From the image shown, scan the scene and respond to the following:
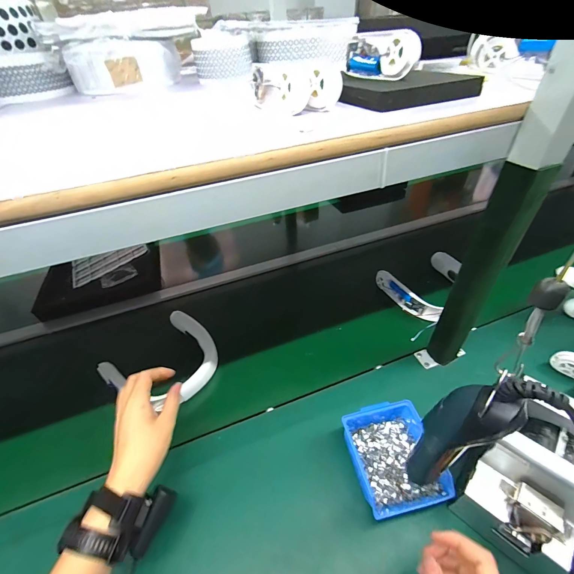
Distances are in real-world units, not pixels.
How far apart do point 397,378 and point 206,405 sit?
15.71 inches

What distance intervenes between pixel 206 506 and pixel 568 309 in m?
0.874

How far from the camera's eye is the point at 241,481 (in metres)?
0.458

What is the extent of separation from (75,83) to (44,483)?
848mm

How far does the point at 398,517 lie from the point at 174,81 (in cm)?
98.9

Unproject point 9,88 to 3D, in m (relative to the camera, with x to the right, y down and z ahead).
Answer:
(-0.607, -0.435, 0.640)

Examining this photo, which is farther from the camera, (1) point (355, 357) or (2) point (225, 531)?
(1) point (355, 357)

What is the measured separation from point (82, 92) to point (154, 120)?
155 mm

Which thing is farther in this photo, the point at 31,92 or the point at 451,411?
the point at 31,92

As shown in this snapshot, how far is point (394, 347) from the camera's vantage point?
662 mm

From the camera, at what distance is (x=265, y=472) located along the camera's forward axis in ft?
1.527

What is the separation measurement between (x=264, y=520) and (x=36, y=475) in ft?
1.572

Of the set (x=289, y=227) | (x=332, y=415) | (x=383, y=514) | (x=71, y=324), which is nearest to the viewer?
(x=383, y=514)

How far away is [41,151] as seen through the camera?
718mm

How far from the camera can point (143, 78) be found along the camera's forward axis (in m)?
0.684

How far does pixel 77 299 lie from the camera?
2.729 ft

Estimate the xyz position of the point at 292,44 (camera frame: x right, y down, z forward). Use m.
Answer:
(0.013, -0.534, 0.642)

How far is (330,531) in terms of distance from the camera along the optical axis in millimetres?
413

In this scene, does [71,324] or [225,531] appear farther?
[71,324]

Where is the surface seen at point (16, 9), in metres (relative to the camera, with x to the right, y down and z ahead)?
(-0.564, -0.578, 0.608)

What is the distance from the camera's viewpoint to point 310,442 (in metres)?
0.496

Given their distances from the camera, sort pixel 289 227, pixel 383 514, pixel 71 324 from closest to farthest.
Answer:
pixel 383 514 < pixel 71 324 < pixel 289 227

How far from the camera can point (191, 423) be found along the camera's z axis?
0.603m
